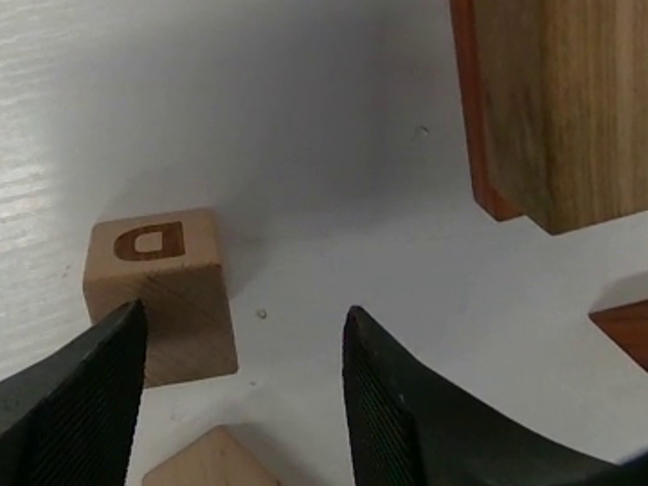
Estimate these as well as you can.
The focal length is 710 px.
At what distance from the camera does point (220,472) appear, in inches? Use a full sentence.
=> Relative to the camera, point (220,472) sits at a depth of 7.4 in.
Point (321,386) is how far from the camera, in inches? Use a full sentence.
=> In camera coordinates, point (321,386) has a depth of 8.1 in.
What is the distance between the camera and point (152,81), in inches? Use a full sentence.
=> From the look of it, point (152,81) is 6.2 in from the camera.
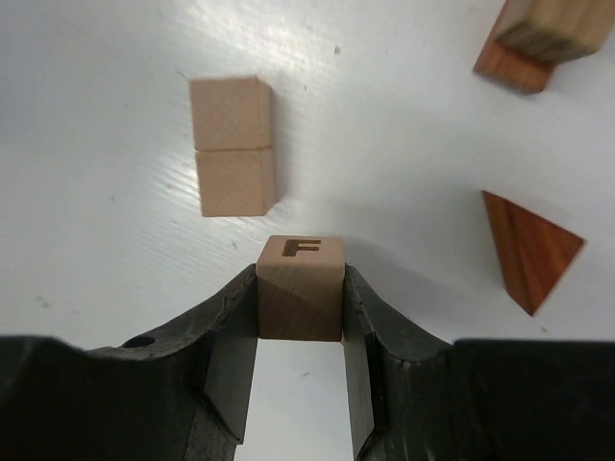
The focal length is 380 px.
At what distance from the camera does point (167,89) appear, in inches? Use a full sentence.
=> Relative to the camera, point (167,89) sits at a depth of 7.5 in.
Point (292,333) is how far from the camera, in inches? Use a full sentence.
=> In camera coordinates, point (292,333) has a depth of 5.2 in.
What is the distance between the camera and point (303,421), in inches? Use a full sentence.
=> From the look of it, point (303,421) is 9.2 in from the camera.
